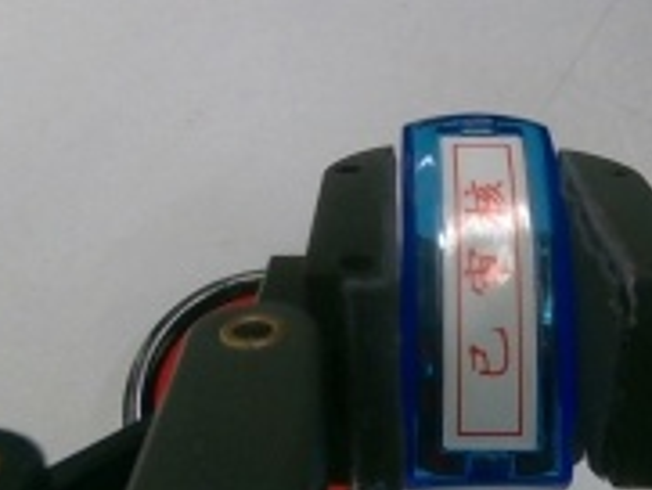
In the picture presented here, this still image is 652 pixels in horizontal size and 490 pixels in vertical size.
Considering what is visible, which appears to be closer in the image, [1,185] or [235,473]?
[235,473]

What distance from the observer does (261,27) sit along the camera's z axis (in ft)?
0.861

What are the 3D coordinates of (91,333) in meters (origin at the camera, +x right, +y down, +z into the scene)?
(-0.059, 0.023, 0.206)

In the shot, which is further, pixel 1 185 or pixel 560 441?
pixel 1 185

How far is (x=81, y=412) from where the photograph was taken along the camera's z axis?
0.641ft

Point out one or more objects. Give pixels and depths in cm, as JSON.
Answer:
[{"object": "stamp", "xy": [480, 322], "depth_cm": 9.8}]

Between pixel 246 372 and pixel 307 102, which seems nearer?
pixel 246 372

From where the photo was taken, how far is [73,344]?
20.4 cm

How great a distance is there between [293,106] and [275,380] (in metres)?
0.181

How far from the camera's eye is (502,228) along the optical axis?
0.101 meters

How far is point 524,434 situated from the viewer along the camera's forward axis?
0.317 ft

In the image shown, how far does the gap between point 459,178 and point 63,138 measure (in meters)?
0.162

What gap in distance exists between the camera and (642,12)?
0.898ft

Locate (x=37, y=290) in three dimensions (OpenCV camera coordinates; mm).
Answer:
(-74, 12, 212)

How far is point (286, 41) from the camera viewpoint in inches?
10.20

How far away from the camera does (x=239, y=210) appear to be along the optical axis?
0.226m

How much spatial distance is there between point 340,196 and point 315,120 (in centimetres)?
14.3
